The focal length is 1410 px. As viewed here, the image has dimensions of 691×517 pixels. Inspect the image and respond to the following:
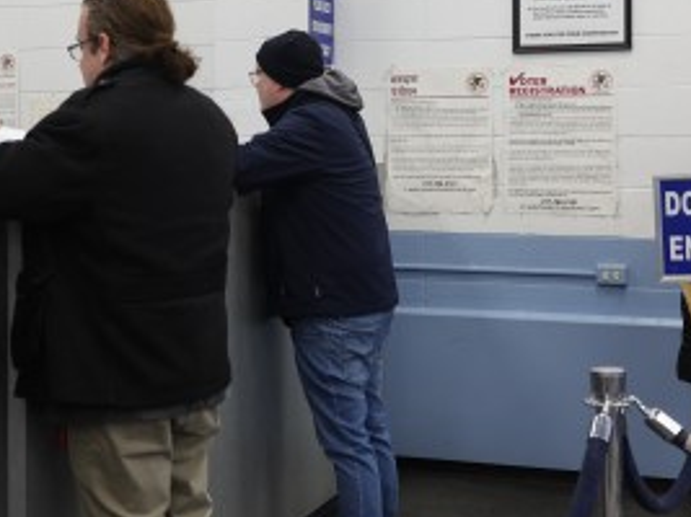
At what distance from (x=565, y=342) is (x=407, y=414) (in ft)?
2.22

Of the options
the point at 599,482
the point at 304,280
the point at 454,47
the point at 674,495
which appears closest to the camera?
the point at 599,482

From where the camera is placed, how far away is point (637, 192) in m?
5.23

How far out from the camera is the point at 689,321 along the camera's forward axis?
16.0 feet

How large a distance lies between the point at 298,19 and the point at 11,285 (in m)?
2.59

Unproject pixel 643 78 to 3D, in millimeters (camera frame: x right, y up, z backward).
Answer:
(1073, 651, -5191)

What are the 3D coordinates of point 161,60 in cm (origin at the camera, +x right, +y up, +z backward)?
(-36, 39, -278)

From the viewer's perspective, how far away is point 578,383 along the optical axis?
17.4 ft

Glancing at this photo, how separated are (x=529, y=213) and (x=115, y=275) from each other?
2924mm

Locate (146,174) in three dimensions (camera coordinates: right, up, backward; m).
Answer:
(-0.38, 0.16, -2.68)

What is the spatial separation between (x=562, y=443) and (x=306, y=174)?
204cm

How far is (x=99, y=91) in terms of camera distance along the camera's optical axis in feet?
8.77

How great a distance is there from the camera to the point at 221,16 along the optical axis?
534 centimetres

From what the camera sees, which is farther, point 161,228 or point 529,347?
point 529,347

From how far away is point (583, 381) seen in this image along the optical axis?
5.30m

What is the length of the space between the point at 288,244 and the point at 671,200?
3.72ft

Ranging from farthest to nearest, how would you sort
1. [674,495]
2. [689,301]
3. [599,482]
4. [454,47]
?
1. [454,47]
2. [689,301]
3. [674,495]
4. [599,482]

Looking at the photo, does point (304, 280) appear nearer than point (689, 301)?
Yes

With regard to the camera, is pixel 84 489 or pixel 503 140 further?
pixel 503 140

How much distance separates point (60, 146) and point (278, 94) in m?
1.37

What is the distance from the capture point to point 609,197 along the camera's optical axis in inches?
207

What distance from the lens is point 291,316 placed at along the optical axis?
388cm

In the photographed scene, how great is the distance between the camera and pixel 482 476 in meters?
5.47
